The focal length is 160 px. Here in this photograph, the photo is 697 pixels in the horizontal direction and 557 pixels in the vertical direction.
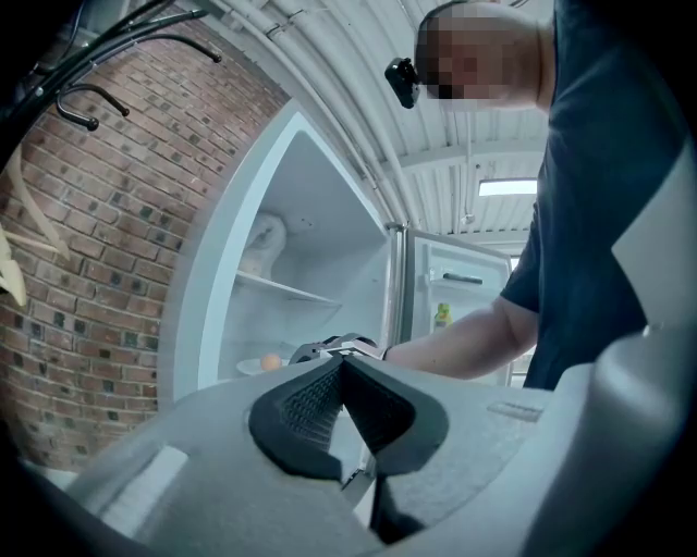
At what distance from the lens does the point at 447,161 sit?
4.249ft

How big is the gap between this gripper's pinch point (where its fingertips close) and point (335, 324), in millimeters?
460

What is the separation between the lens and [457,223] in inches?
94.65

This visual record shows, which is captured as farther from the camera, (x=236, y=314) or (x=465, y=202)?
(x=465, y=202)

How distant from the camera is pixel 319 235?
535mm

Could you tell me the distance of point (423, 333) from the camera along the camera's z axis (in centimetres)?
41.4

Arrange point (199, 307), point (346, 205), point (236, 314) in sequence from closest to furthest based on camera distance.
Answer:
point (199, 307) < point (346, 205) < point (236, 314)

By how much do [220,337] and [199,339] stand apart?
0.064 ft

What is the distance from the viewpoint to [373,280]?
1.736ft

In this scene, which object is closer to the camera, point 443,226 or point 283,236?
point 283,236

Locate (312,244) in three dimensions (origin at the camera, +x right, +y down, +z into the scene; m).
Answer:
(-0.135, -0.124, 0.599)

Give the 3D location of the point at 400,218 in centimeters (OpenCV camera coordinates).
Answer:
(68.8, -78.6, 204.8)

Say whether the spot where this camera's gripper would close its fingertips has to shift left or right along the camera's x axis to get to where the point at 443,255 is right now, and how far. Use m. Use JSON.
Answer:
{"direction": "right", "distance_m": 0.306}

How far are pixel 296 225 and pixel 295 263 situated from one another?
0.254m

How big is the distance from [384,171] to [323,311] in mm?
1595

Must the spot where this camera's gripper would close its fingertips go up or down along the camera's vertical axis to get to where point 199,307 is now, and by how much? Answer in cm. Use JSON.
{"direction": "up", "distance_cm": 2.9}

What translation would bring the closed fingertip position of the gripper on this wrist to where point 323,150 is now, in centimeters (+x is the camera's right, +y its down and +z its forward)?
(-5.1, -28.1, 14.0)

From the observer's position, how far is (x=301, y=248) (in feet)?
2.089

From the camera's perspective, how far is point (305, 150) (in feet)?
0.801

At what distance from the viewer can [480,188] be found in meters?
1.233

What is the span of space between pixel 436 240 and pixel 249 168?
21.07 inches

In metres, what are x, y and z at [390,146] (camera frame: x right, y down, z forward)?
(0.355, -1.105, 1.143)

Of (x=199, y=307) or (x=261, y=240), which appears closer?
(x=199, y=307)

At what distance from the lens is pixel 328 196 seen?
35.9cm

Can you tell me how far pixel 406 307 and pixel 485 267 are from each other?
0.350m

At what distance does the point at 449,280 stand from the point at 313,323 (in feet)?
1.585

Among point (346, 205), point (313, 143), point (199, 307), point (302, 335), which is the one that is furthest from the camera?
point (302, 335)
